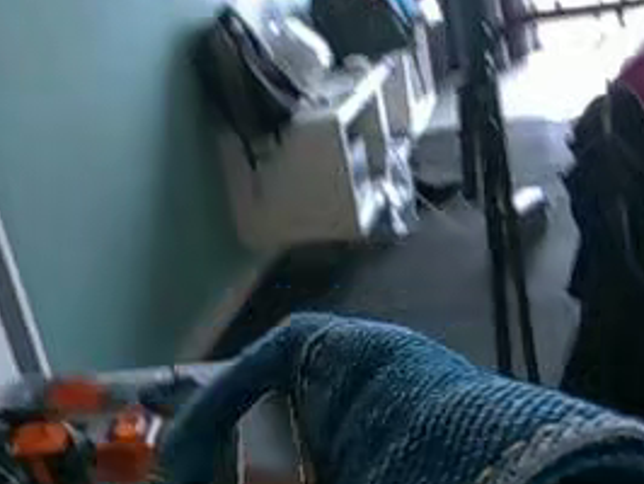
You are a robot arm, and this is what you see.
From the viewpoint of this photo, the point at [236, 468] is 9 cm away.
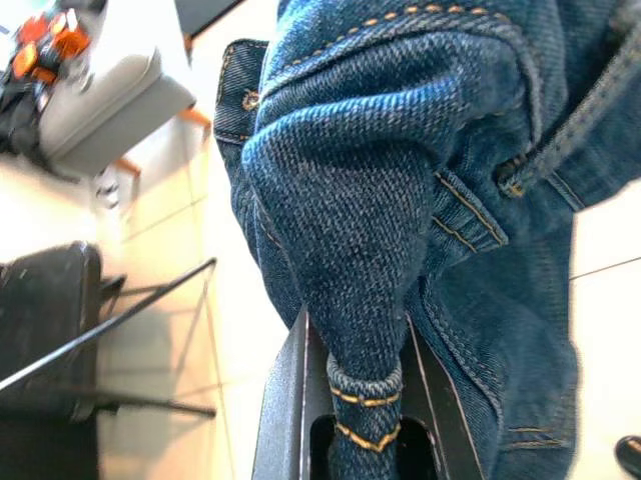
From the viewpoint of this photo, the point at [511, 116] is 8 cm away.
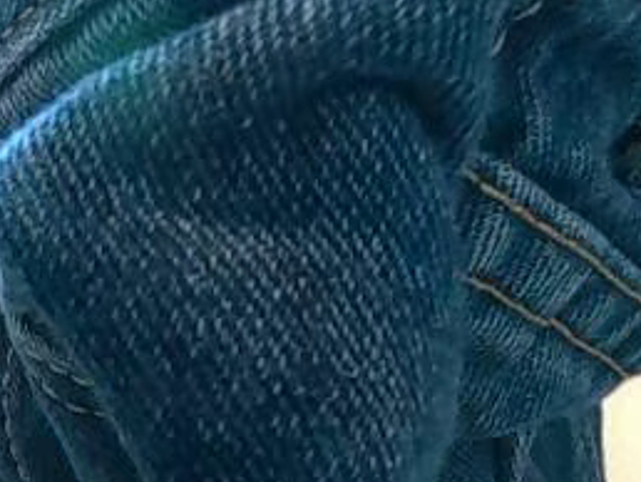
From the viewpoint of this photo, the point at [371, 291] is 6 cm away.
